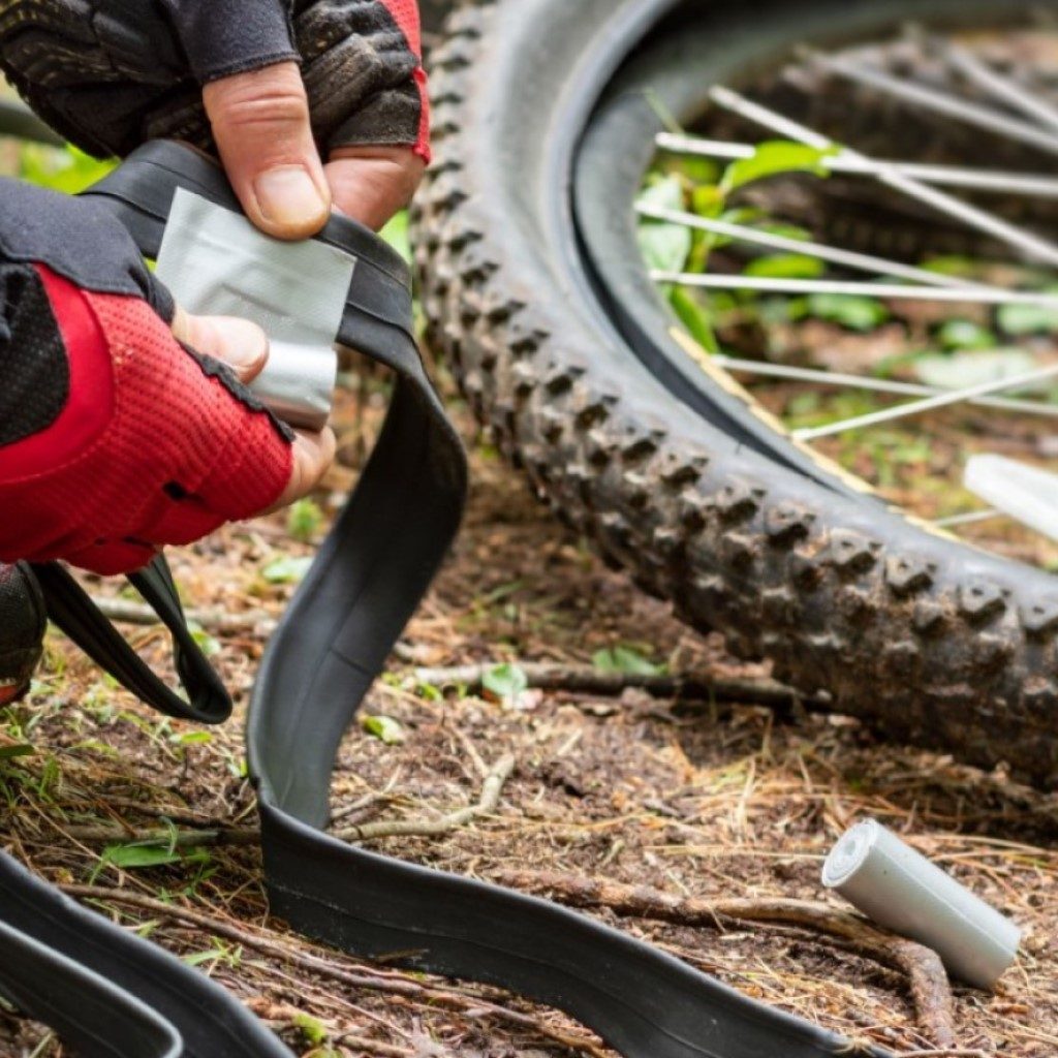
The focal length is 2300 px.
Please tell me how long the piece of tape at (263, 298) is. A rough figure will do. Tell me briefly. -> 6 centimetres end to end.
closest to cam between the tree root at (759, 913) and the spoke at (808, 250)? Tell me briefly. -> Closer: the tree root
